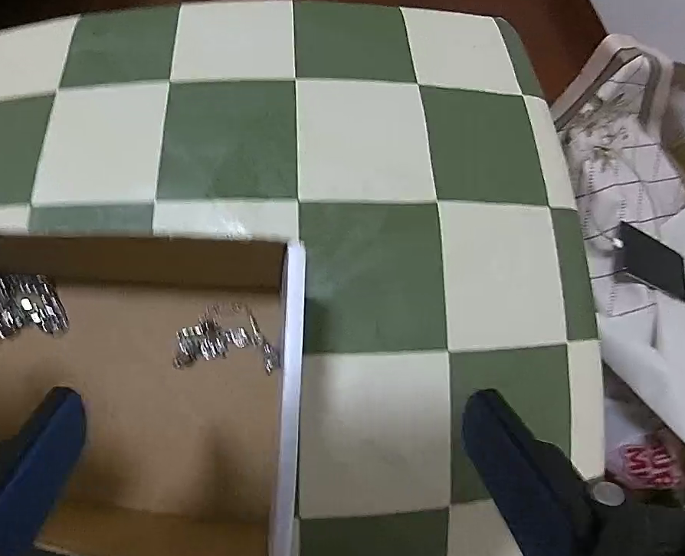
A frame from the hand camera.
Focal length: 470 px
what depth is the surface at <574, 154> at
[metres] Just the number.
0.56

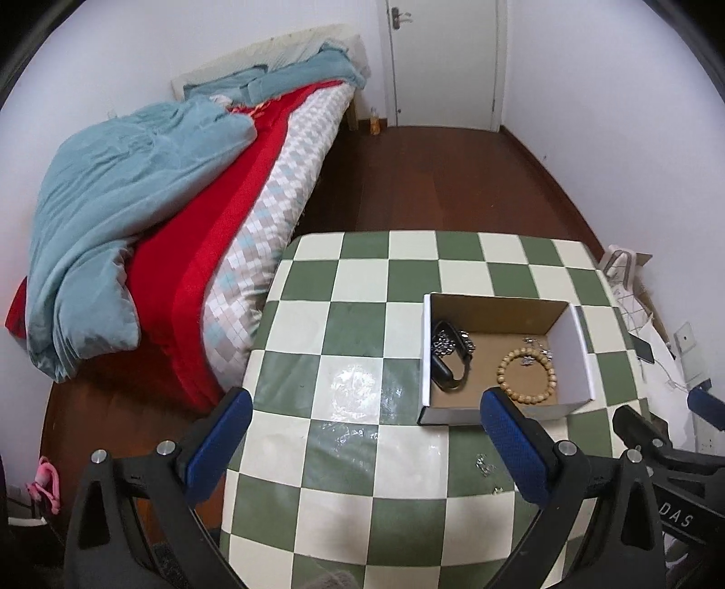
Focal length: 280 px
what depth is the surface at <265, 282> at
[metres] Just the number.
0.44

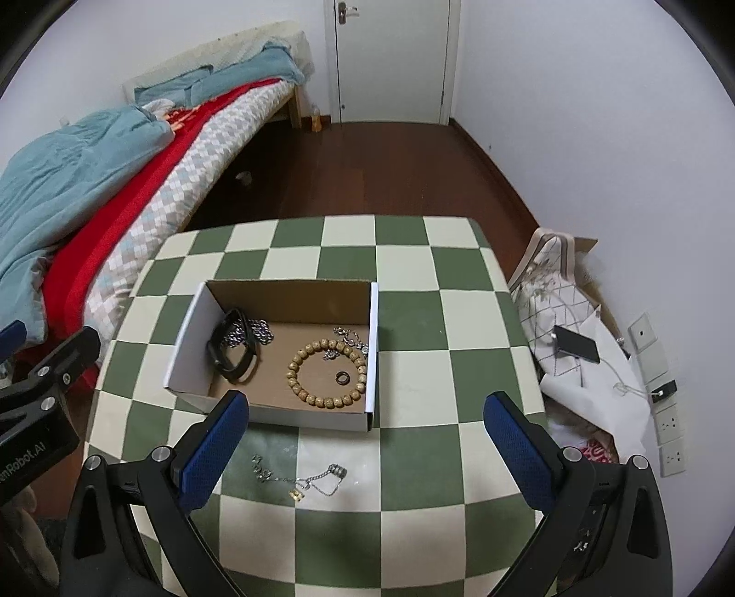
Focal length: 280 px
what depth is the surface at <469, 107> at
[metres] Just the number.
1.43

